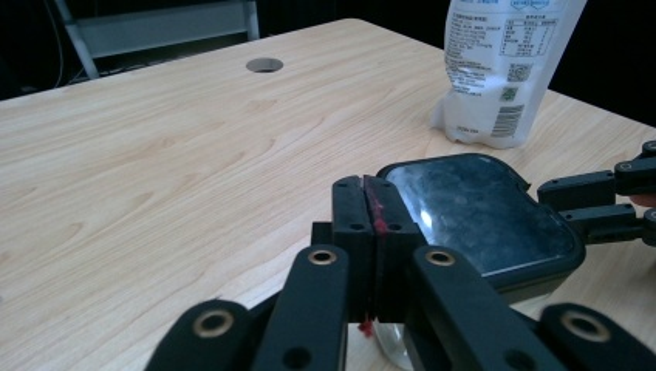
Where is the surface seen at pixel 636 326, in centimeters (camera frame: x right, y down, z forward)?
(18.4, 8.4, 19.9)

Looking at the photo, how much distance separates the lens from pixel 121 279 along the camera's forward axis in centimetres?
21.0

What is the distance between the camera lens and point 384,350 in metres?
0.184

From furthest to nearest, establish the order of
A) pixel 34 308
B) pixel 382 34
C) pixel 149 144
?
pixel 382 34 → pixel 149 144 → pixel 34 308

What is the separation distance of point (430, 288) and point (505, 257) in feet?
0.227

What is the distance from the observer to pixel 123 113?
1.141ft

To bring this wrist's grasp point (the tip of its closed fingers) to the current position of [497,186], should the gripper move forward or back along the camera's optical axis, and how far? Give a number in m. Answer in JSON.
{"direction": "forward", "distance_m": 0.044}

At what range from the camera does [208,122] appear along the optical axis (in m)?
0.342

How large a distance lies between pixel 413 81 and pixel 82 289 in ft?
1.311

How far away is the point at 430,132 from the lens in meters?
0.346

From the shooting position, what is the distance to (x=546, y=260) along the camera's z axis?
0.407 feet

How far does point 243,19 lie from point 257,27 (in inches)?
2.82

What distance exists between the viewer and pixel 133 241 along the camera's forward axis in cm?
23.1

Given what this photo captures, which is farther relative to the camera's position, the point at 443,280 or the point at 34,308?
the point at 34,308

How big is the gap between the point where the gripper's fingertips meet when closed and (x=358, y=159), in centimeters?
19.6

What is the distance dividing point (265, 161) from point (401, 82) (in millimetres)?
224

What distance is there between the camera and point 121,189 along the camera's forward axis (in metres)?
0.268

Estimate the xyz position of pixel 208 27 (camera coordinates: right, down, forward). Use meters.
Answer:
(-0.553, -0.731, 1.535)

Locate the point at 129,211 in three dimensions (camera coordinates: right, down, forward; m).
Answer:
(-0.150, 0.019, 0.251)

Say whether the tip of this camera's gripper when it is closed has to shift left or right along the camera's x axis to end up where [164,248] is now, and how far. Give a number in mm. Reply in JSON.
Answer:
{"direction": "left", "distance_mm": 121}

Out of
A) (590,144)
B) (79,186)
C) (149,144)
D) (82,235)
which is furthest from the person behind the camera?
(590,144)

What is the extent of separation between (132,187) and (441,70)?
0.401 meters

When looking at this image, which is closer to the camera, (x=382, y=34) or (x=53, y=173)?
(x=53, y=173)

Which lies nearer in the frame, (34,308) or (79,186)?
(34,308)

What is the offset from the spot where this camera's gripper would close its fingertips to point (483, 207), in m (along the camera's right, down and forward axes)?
(0.059, 0.002, 0.035)

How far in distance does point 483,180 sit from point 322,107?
0.794ft

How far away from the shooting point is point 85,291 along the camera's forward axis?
0.665 feet
